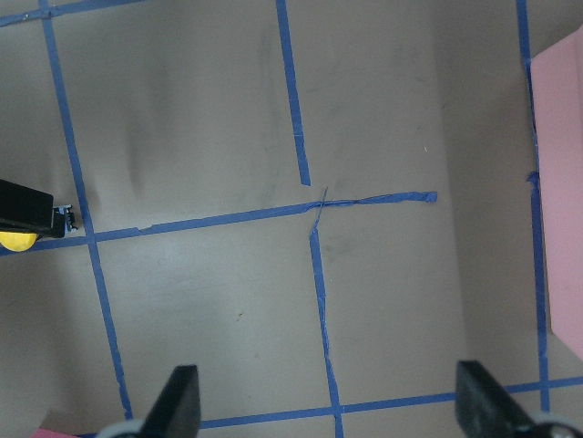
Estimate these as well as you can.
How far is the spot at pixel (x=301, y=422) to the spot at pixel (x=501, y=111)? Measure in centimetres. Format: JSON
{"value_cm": 40.4}

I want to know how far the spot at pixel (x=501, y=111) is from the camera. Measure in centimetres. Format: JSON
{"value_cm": 43.1}

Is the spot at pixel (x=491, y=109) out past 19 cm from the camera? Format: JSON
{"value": true}

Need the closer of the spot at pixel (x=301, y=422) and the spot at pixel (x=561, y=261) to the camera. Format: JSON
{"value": "spot at pixel (x=561, y=261)"}

